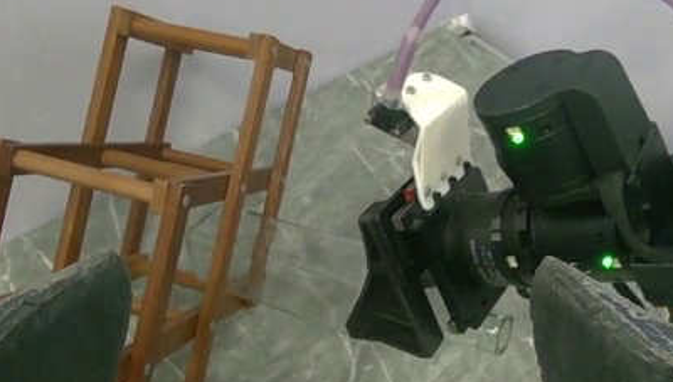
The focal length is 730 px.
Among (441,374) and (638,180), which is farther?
(441,374)

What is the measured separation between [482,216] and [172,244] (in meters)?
0.182

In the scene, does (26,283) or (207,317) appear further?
(26,283)

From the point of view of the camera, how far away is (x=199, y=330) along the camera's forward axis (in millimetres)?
536

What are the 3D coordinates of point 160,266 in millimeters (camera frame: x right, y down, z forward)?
(-103, 44, 430)

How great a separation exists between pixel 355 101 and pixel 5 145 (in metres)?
0.461

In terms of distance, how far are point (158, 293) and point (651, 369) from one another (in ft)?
1.225

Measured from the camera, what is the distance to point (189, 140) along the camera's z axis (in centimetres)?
78.5

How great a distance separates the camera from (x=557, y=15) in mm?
863

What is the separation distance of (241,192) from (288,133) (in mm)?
115

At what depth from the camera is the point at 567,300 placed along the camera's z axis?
12.4cm

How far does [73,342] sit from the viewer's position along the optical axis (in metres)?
0.120

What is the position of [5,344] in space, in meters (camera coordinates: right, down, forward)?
(-0.043, 0.020, 0.097)

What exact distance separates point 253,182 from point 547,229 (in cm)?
27.2

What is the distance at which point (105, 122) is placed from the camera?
0.563 metres

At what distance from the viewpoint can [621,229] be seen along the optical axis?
338 millimetres

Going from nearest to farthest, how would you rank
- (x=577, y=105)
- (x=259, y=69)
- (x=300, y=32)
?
(x=577, y=105)
(x=259, y=69)
(x=300, y=32)

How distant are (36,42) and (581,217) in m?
0.471

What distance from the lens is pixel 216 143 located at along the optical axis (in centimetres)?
79.4

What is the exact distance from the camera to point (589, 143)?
33.0cm

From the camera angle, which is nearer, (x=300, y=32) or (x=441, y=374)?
(x=441, y=374)

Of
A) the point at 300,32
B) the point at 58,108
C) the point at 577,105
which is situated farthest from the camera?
the point at 300,32

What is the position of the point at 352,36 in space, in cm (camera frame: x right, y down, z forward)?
(2.0, -18.3, 85.6)
